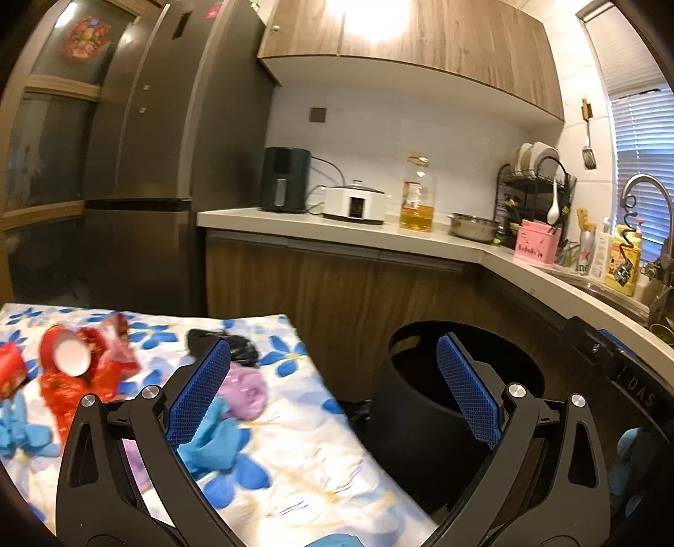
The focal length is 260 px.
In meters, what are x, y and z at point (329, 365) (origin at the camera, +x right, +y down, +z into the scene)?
(-0.017, 0.364, 0.912)

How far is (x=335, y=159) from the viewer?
1.250 metres

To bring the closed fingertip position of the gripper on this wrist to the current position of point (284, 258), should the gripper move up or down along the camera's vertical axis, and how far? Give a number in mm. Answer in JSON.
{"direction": "up", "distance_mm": 67}

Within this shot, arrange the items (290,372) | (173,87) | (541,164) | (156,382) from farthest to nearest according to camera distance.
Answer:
1. (541,164)
2. (173,87)
3. (290,372)
4. (156,382)

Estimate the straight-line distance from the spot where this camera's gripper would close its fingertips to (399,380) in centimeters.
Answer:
14.2

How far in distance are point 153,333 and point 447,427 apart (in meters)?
0.435

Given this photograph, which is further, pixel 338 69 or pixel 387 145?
pixel 387 145

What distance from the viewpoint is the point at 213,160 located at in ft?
2.713

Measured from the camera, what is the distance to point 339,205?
100.2 centimetres

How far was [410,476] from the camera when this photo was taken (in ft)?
0.716

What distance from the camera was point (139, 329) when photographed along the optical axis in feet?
1.091

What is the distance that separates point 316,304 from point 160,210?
24.60 inches

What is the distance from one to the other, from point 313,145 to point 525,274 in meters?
1.154

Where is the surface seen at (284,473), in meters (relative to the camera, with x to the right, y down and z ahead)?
(-0.045, 0.187, 0.175)

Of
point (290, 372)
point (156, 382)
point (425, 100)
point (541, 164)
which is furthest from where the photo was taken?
point (425, 100)

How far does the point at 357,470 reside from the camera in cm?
19.4

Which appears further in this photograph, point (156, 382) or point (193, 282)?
point (193, 282)

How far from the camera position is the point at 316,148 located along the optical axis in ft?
4.088

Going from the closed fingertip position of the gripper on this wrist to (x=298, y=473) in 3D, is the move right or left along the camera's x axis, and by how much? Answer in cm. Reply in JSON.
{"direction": "left", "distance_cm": 3.2}

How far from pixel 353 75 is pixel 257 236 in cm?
92.4

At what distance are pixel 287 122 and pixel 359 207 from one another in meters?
0.701

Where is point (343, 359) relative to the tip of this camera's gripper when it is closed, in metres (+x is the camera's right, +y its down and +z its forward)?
(0.035, 0.301, 0.769)

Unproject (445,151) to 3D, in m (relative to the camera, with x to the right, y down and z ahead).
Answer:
(0.594, -0.625, 1.184)

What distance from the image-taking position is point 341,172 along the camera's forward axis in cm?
126.0

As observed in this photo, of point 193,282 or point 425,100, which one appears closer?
point 193,282

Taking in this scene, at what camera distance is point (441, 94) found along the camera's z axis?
1.011 meters

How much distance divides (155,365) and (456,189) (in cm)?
142.8
